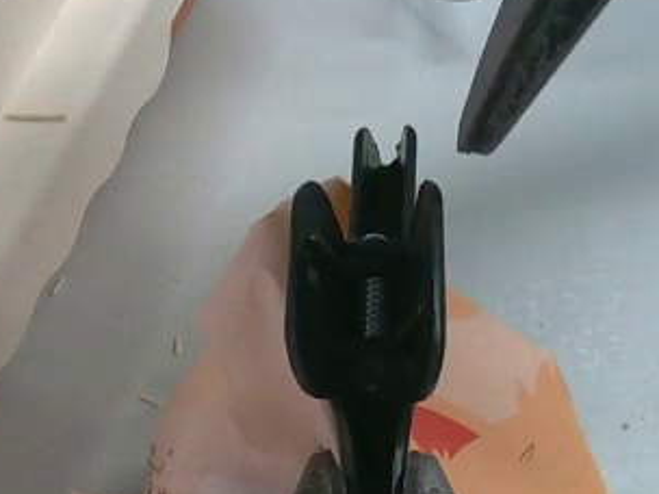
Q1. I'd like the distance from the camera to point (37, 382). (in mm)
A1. 319 mm.

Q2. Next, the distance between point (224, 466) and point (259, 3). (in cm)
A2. 26.3 cm.

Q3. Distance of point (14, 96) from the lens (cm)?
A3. 23.6 cm.

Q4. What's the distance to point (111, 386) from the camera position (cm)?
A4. 31.8 cm.

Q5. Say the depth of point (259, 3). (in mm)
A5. 389 mm.

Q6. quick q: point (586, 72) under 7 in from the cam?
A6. No.

